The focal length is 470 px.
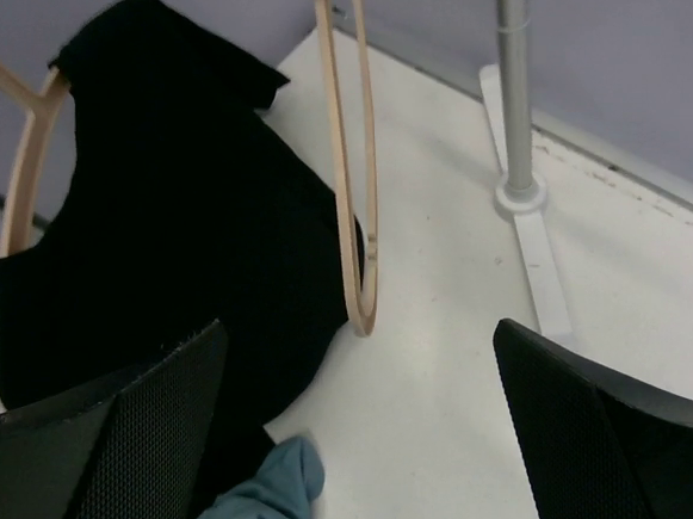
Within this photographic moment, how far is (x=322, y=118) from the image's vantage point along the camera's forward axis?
2.202 ft

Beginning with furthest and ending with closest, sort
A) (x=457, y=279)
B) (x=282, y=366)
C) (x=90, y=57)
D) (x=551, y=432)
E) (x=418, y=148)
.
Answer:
(x=418, y=148), (x=457, y=279), (x=282, y=366), (x=90, y=57), (x=551, y=432)

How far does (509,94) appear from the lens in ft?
1.204

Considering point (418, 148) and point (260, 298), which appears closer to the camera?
point (260, 298)

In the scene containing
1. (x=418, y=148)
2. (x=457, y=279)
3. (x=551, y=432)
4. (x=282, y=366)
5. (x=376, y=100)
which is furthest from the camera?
(x=376, y=100)

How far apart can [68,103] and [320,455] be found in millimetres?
401

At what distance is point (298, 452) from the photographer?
478mm

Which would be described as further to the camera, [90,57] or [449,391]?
[449,391]

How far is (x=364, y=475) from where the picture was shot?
474mm

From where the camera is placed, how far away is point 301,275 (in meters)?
0.507

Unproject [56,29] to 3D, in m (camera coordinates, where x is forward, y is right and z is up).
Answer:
(0.558, -0.339, 0.270)

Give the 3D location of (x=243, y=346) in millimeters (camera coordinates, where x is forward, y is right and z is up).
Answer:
(457, -99, -84)

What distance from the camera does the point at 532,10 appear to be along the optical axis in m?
0.475

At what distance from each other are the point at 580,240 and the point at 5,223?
509 millimetres

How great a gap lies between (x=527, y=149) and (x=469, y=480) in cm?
31.9

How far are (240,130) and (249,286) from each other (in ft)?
0.628

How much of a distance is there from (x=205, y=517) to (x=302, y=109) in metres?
0.532

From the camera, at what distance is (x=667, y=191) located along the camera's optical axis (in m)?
0.484

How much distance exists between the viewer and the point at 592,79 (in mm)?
484

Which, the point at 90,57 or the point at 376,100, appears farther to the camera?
the point at 376,100

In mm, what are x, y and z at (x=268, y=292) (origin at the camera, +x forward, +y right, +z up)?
(488, -80, -34)

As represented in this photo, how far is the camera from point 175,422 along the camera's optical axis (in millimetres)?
110

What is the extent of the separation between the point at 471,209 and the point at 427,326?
0.149 m
